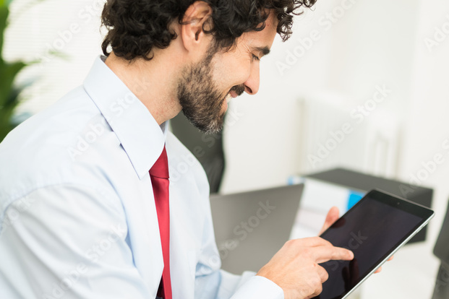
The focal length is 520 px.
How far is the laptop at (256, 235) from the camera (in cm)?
142.7
